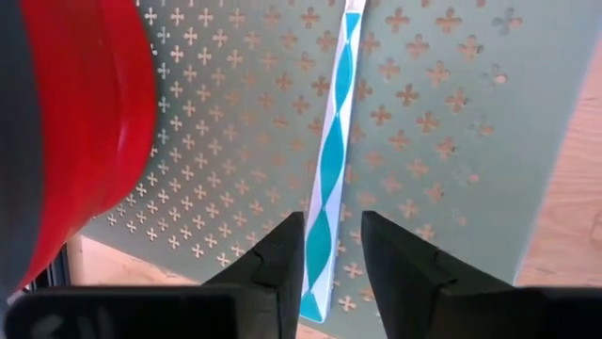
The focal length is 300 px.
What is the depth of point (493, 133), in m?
0.095
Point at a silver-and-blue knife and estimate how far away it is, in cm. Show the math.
Pixel: (334, 141)
Opposite edges: (318, 158), (345, 162)
Size in pixels = √((345 - 318)² + (162 - 158)²) = 27 px
True size ≈ 1.1 cm
Distance = focal length · true size / size in pixels = 300 · 1.1 / 27 = 12.2 cm
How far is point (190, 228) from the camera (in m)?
0.153
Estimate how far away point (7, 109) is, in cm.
6.9
